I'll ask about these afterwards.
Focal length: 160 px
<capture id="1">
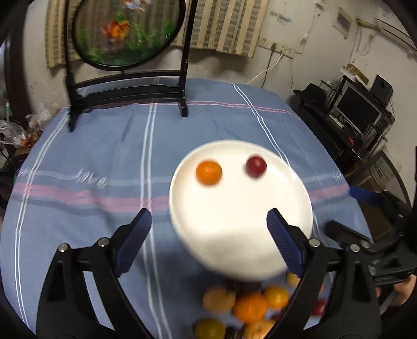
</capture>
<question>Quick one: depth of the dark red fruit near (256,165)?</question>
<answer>28.1 cm</answer>
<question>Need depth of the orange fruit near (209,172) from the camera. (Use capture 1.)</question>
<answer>25.8 cm</answer>
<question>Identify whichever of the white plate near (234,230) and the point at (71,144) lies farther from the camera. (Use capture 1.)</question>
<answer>The point at (71,144)</answer>
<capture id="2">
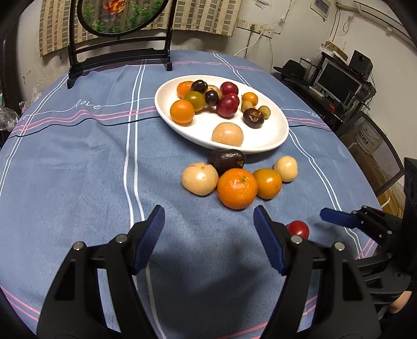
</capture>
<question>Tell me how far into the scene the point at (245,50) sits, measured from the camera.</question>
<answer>102.5 cm</answer>
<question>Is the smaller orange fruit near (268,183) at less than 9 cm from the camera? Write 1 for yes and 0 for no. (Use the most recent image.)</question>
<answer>0</answer>
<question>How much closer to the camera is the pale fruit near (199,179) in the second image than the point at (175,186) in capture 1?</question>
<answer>6.5 cm</answer>
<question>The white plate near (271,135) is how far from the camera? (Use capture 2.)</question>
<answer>27.6 cm</answer>
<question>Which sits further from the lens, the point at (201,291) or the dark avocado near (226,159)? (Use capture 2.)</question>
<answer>The dark avocado near (226,159)</answer>
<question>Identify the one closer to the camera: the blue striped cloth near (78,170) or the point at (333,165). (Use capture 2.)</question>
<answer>The blue striped cloth near (78,170)</answer>
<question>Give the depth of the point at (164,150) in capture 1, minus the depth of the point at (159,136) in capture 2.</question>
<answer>8.9 cm</answer>
